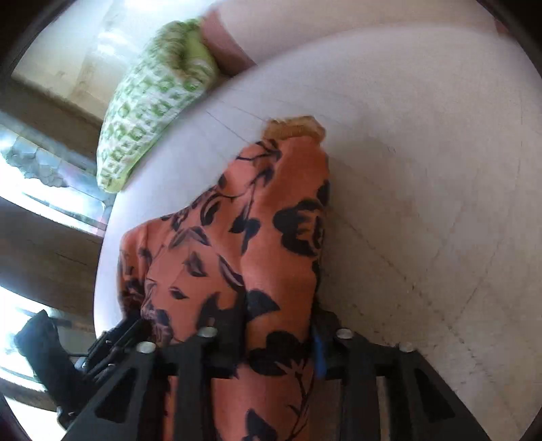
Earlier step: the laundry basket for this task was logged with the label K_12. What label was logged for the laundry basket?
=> K_12
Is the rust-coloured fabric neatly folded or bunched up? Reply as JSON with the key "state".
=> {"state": "bunched up"}
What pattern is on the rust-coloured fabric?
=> It has a dark, leaf-like print.
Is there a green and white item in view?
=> Yes, there is a green and white item near the top left.
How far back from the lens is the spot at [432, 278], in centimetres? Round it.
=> Roughly 11 cm
